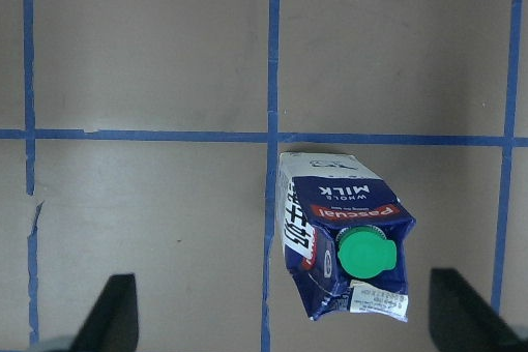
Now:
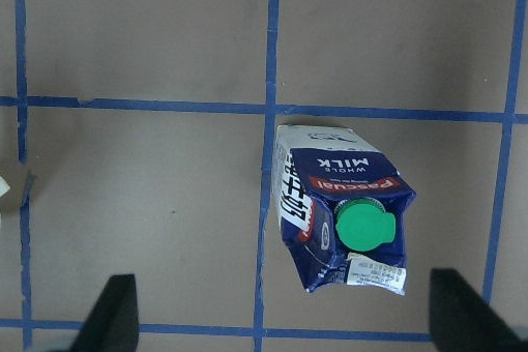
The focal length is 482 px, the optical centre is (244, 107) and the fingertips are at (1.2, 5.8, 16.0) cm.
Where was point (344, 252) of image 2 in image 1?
[347, 280]
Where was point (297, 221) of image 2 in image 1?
[301, 248]
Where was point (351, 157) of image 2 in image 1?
[352, 185]
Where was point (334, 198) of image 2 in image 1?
[336, 226]
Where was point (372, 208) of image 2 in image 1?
[372, 236]
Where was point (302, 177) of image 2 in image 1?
[304, 205]
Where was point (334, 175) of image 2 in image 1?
[336, 203]
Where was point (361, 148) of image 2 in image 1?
[362, 175]
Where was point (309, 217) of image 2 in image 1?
[311, 245]
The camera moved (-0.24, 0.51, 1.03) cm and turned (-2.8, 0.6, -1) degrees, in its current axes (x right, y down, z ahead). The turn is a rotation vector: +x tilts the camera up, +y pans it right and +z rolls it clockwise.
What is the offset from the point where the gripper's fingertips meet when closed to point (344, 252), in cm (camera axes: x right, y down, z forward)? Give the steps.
In image 1: (347, 280)
Lens distortion: small
With the camera's turn undone = (347, 280) rotated by (2.8, -0.6, 1) degrees = (337, 255)
Shift in x = 337 - 344 = -7 px, too small to triangulate
Depth: about 29.7 cm
Right of the camera = (x - centre x) * depth / focal length = (344 - 244) * 29.7 / 482 = 6.2 cm
Down from the camera = (y - centre y) * depth / focal length = (252 - 107) * 29.7 / 482 = 8.9 cm
From the fingertips = (right, down, depth) - fingertips = (6.2, 8.9, 29.7) - (1.2, 5.8, 16.0) = (5.0, 3.1, 13.7) cm
Would the fingertips close on that exact spot? no
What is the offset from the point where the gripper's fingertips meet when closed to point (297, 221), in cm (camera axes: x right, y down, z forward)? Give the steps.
In image 1: (301, 248)
Lens distortion: small
With the camera's turn undone = (301, 248) rotated by (2.8, -0.6, 1) degrees = (293, 224)
Shift in x = 293 - 297 = -4 px, too small to triangulate
Depth: about 35.3 cm
Right of the camera = (x - centre x) * depth / focal length = (297 - 244) * 35.3 / 482 = 3.9 cm
Down from the camera = (y - centre y) * depth / focal length = (221 - 107) * 35.3 / 482 = 8.3 cm
From the fingertips = (right, down, depth) - fingertips = (3.9, 8.3, 35.3) - (1.2, 5.8, 16.0) = (2.7, 2.5, 19.3) cm
Would the fingertips close on that exact spot? no
